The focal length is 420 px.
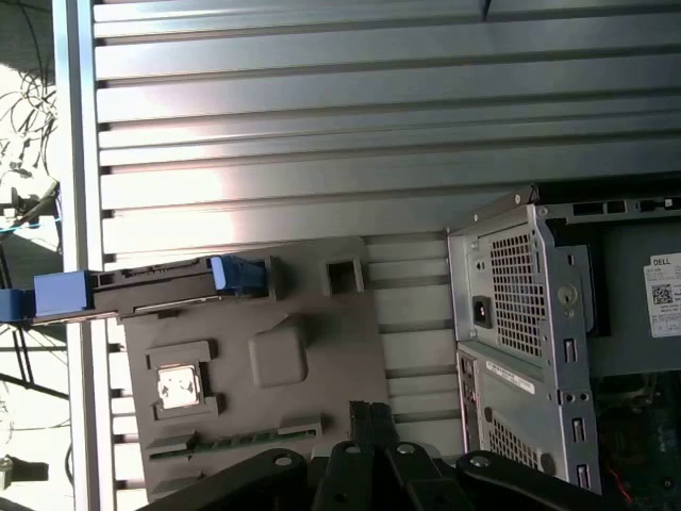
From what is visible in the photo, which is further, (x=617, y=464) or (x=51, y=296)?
(x=617, y=464)

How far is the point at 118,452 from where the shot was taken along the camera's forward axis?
0.366 metres

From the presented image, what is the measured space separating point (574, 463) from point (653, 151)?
0.325 meters

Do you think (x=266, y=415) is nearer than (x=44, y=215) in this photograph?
Yes

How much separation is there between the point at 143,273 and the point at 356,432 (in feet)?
0.493

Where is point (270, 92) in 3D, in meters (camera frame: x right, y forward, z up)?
(-0.064, 0.382, 0.154)

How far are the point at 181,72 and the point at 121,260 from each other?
0.586ft

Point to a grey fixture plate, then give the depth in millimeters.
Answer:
(320,331), 367 millimeters

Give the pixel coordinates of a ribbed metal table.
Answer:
[320, 139]

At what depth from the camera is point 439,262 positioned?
37.7cm

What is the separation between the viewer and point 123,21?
0.384 meters

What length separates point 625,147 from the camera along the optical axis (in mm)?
384

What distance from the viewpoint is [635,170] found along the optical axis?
1.258 feet

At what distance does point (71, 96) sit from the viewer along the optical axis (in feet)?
1.244

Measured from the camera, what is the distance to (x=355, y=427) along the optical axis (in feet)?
0.434

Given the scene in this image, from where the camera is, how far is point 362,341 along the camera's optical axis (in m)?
0.368

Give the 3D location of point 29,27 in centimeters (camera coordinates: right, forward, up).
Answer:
(-90.5, 121.2, 68.0)

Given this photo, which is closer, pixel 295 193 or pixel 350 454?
pixel 350 454

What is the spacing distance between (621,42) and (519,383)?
351mm
